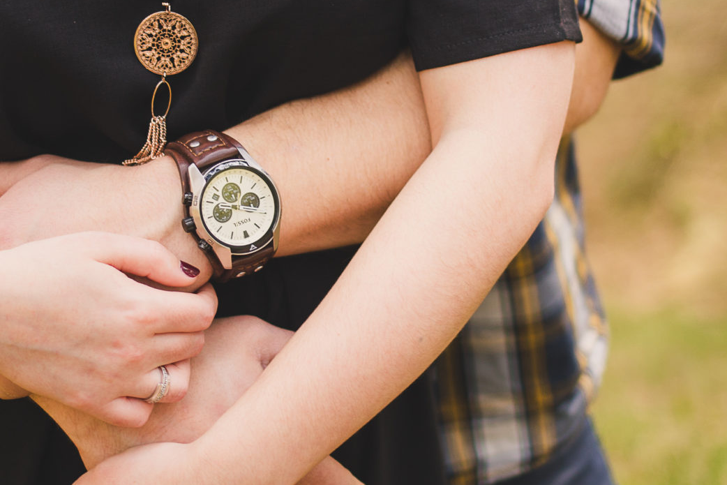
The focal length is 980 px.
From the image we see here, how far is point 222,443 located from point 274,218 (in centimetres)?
26

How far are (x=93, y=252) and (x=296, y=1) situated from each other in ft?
1.09

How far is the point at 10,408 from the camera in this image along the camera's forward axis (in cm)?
119

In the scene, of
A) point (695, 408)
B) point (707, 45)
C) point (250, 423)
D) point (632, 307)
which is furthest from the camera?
point (707, 45)

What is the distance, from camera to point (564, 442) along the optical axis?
54.9 inches

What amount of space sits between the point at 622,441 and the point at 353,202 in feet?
12.4

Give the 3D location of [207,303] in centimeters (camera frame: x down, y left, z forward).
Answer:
(7, 17, 105)

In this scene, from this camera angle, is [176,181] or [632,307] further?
[632,307]

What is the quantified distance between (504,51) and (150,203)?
415mm

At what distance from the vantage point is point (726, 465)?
165 inches

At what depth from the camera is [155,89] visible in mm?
1079

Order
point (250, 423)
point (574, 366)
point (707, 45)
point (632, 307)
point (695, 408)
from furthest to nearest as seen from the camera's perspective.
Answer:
point (707, 45) → point (632, 307) → point (695, 408) → point (574, 366) → point (250, 423)

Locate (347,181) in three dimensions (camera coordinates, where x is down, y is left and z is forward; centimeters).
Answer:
(-7, 2, 111)

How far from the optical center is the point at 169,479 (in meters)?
0.98

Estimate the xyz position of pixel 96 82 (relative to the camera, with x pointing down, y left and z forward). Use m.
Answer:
(-0.17, 0.29, 1.06)

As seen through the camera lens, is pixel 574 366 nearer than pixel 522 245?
No

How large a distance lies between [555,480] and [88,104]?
32.4 inches

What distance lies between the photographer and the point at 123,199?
42.6 inches

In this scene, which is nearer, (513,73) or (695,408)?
(513,73)

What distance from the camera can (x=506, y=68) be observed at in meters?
1.03

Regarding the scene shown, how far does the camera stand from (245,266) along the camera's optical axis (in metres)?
1.09

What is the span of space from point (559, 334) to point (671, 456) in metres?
3.23

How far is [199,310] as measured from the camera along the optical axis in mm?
1024
